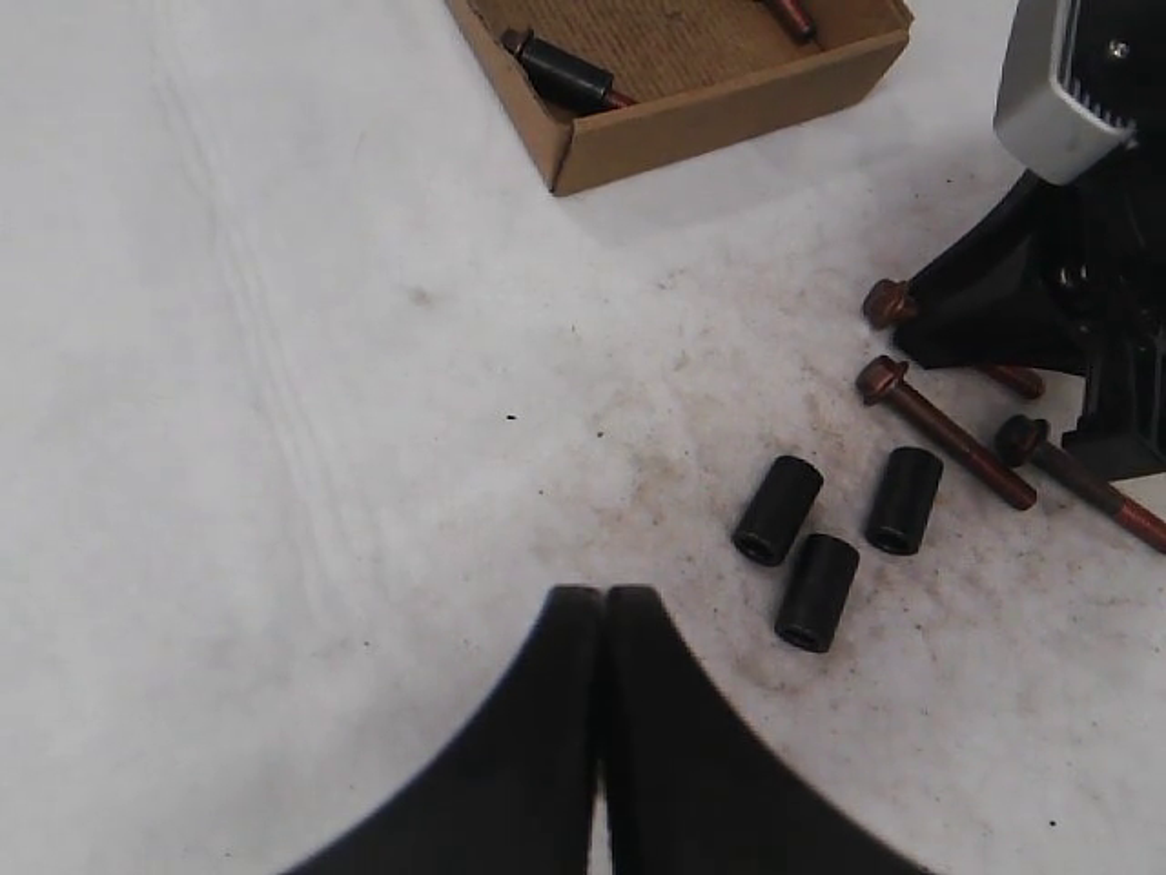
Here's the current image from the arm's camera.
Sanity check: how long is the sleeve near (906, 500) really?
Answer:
It comes to about 1.4 inches.
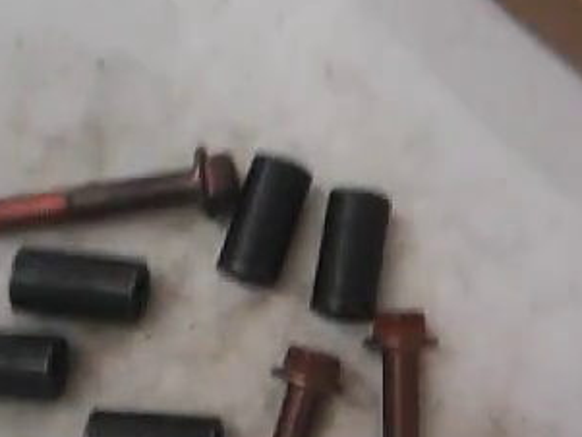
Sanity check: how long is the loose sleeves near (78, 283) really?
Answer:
It comes to about 1.4 inches.
